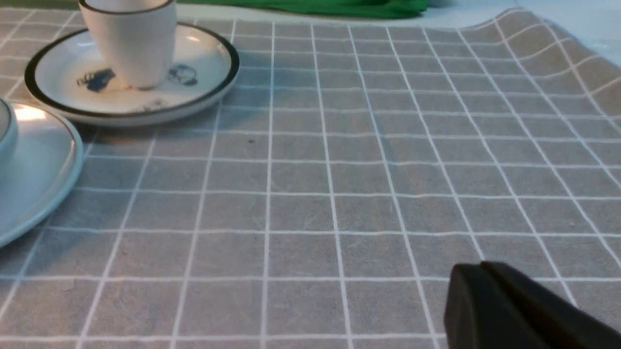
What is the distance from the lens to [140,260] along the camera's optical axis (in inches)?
11.05

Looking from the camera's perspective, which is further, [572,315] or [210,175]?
[210,175]

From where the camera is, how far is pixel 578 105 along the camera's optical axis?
466mm

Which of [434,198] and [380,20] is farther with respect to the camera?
[380,20]

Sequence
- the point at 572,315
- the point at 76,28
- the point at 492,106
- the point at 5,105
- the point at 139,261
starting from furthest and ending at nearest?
the point at 76,28 > the point at 492,106 > the point at 5,105 > the point at 139,261 > the point at 572,315

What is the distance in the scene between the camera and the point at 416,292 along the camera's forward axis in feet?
0.91

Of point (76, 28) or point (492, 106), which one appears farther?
point (76, 28)

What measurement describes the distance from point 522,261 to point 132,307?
253 millimetres

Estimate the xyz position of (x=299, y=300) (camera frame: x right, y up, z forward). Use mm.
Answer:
(-12, -72, 268)

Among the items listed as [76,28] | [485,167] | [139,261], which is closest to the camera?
[139,261]

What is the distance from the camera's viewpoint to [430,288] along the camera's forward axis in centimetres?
28.2

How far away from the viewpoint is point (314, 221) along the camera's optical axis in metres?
0.32

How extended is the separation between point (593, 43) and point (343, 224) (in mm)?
490

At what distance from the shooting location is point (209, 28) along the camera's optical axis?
542 millimetres

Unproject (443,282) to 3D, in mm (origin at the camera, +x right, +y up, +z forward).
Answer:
(81, -65, 286)

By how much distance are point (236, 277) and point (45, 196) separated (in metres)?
0.14

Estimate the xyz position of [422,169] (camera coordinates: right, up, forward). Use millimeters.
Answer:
(87, 11, 370)

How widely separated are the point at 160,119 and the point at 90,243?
123 millimetres

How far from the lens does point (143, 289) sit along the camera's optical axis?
0.27 m

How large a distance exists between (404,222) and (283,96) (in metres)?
0.19

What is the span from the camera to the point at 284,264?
28.6 cm

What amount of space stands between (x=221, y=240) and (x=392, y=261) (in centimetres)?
11.6

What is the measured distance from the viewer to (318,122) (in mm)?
411
